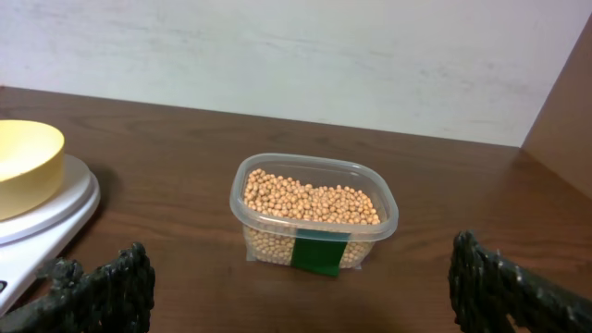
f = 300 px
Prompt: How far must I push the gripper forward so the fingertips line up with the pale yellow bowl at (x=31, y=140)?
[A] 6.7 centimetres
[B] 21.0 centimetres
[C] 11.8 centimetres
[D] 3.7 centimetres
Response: B

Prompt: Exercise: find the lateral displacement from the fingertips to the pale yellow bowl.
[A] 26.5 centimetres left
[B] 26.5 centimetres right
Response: A

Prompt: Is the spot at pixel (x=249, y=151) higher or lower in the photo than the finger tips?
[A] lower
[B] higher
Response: B

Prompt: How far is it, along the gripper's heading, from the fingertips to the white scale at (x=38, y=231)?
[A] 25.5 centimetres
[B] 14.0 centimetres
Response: B

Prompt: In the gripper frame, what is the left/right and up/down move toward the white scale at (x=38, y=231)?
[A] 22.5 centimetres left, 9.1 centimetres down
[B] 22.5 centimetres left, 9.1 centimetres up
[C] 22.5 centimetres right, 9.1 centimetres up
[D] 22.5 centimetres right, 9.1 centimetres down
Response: A

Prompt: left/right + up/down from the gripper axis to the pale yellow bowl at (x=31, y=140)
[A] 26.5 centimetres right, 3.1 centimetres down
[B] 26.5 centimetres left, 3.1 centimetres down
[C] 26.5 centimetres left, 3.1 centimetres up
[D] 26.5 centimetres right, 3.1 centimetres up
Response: B

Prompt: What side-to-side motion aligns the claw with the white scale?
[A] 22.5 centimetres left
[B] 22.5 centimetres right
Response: A

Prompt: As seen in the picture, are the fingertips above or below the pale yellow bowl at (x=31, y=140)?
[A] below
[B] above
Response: A

